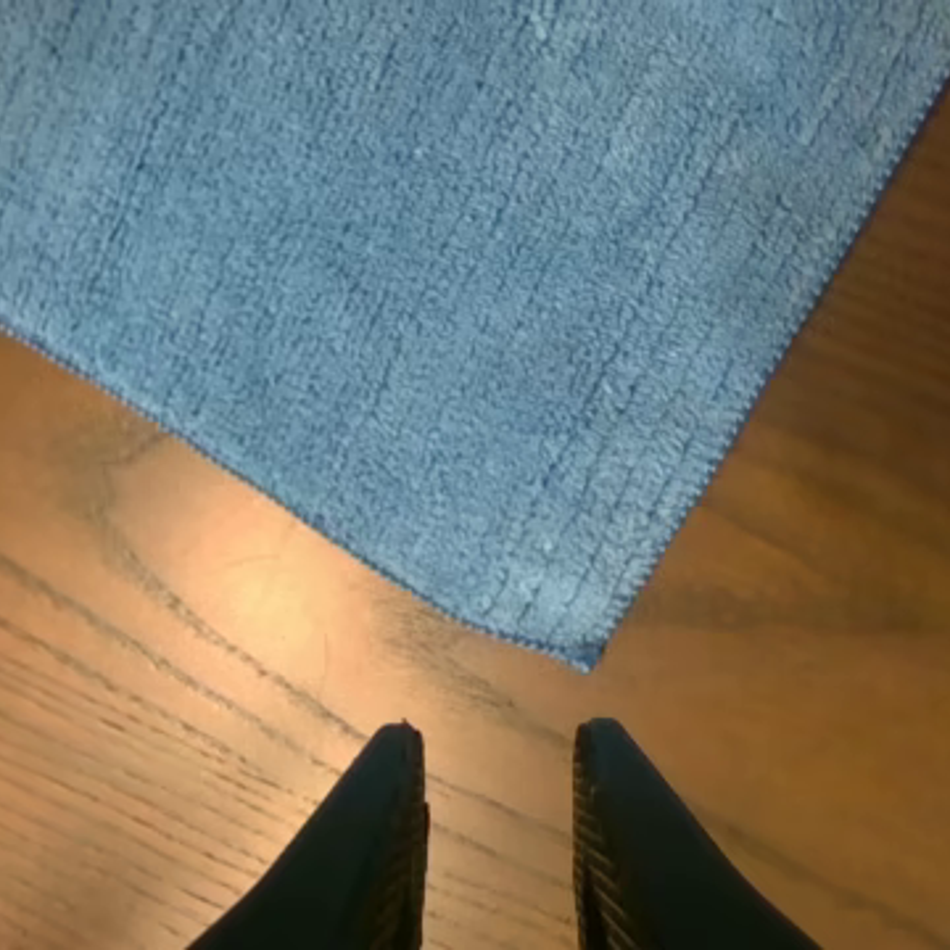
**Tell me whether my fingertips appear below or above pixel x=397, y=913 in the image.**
Above

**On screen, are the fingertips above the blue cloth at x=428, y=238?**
No

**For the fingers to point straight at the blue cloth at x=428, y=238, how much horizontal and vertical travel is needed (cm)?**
1.4 cm left, 3.9 cm up

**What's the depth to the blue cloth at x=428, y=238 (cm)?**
Approximately 19.1 cm

